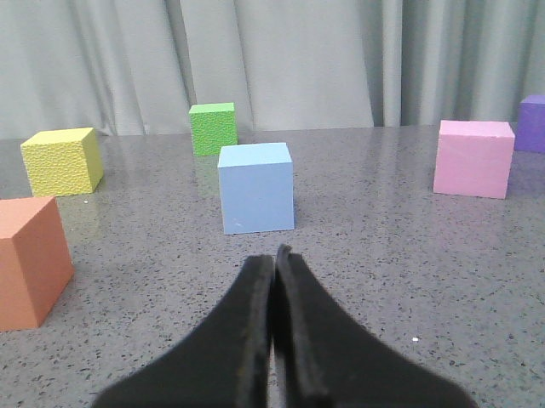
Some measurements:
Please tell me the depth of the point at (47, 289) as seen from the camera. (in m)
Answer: 0.268 metres
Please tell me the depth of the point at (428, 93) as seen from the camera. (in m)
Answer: 0.677 metres
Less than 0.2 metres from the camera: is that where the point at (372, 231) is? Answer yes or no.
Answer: no
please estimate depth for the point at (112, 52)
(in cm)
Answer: 66.7 centimetres
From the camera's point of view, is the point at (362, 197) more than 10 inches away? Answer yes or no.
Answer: yes
